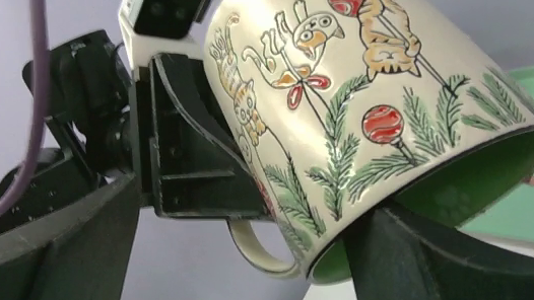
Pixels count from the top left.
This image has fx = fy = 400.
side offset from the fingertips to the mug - 3.8 cm to the right.
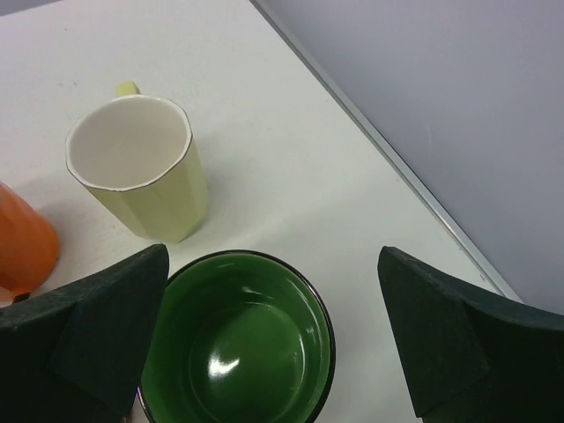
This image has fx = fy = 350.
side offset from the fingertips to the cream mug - 11.5 cm to the left.
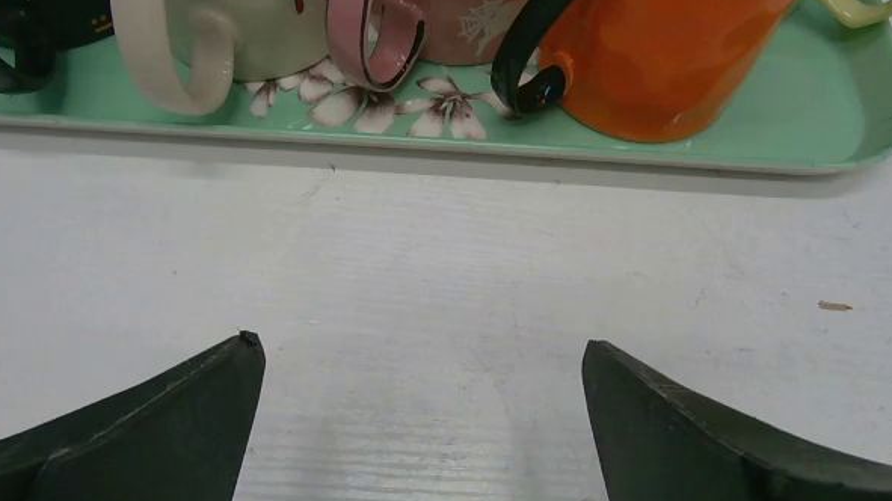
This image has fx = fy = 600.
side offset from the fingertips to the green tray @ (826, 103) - 17.5 cm to the right.
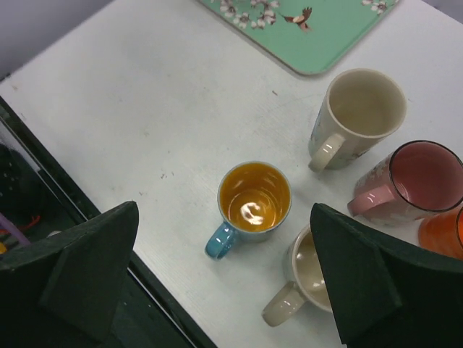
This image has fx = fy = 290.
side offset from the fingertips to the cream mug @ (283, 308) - 5.6 cm to the right.
